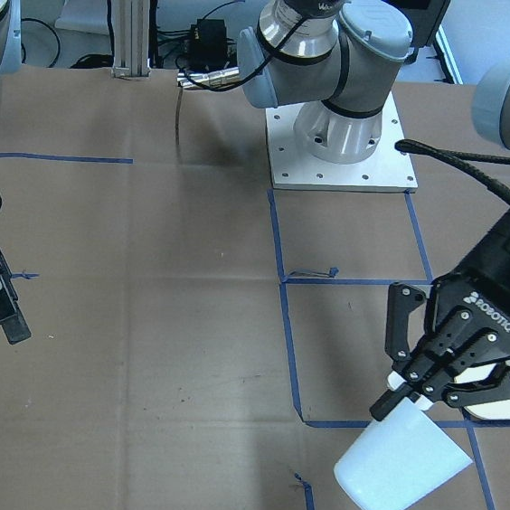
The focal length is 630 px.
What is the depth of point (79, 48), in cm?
227.4
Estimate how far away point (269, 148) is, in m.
1.11
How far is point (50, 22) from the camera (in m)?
2.32
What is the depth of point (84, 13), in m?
2.32
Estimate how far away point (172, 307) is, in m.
0.95
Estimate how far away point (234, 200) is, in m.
1.06
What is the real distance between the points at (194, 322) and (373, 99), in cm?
46.3
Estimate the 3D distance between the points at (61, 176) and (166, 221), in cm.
20.0
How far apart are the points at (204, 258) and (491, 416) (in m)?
0.47
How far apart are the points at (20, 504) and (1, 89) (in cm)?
76.5
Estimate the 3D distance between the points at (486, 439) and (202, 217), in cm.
53.8
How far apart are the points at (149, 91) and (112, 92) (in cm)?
6.9
